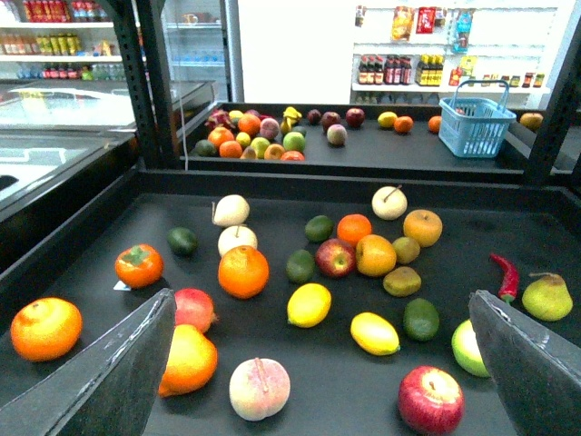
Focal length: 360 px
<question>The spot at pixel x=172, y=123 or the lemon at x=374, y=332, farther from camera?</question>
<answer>the spot at pixel x=172, y=123</answer>
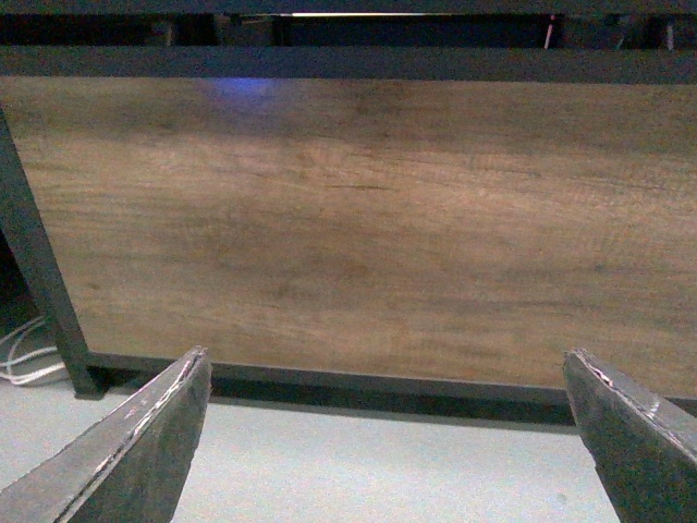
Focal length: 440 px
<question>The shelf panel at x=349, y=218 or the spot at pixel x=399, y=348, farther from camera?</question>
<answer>the spot at pixel x=399, y=348</answer>
